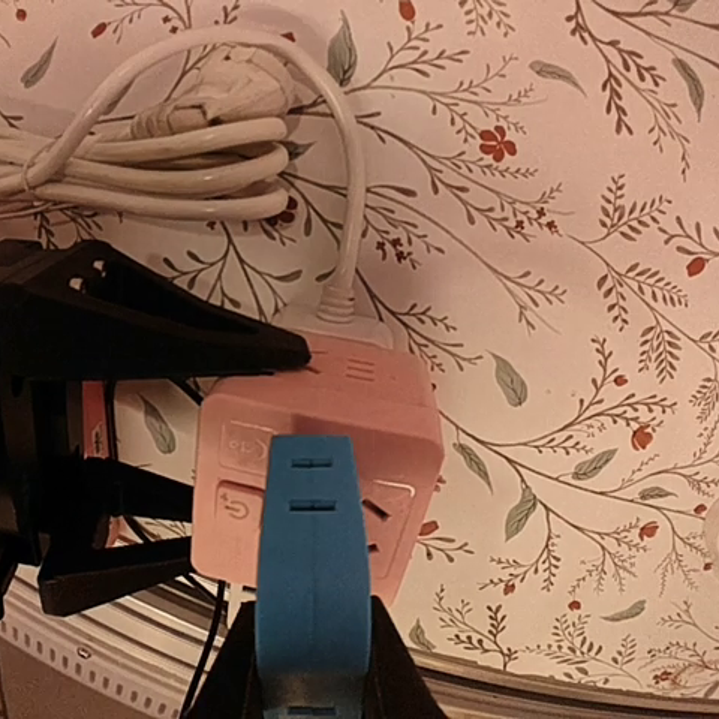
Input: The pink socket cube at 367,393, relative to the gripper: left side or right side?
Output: right
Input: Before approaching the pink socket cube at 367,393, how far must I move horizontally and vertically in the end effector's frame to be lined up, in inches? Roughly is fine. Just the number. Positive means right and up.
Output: (1, 1)
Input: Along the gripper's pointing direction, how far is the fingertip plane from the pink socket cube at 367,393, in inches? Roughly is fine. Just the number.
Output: 2
